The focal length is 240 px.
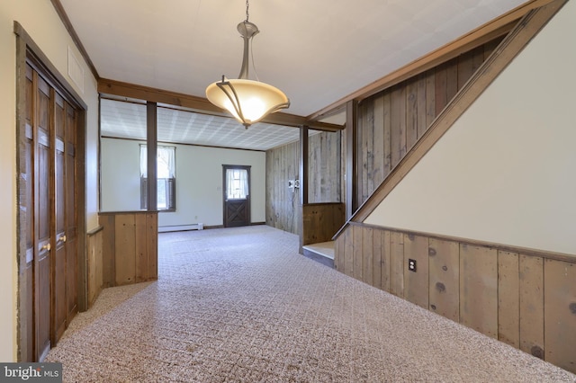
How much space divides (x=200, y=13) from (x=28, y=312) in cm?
228

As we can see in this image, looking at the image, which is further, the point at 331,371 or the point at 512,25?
the point at 512,25

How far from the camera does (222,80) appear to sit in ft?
4.91

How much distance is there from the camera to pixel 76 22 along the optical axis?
1.93 metres

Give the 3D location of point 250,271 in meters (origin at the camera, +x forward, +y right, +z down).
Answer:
(3.51, -0.54, 1.17)

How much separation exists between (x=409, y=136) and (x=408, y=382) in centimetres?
274

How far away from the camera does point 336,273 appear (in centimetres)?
343

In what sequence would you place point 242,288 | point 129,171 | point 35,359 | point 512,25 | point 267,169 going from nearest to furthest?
point 35,359, point 512,25, point 242,288, point 129,171, point 267,169

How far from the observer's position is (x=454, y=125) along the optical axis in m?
2.21

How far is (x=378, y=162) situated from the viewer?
367 cm

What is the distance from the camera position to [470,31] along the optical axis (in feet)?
6.91

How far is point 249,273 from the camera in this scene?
11.3 feet

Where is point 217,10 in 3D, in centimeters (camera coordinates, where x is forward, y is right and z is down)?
(181, -53, -136)

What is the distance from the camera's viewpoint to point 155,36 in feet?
6.92

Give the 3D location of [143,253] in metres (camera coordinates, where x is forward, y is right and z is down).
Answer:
(3.19, -1.91, 0.83)

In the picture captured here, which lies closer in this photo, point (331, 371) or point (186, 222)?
point (331, 371)

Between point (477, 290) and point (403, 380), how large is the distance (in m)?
1.08

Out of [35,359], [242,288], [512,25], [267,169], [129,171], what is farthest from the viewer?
[267,169]

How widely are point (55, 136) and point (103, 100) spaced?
2.23 m

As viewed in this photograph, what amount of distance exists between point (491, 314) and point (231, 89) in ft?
8.64

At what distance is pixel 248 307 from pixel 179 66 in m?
2.66

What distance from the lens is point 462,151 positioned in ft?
7.09

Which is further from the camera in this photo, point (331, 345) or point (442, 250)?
point (442, 250)
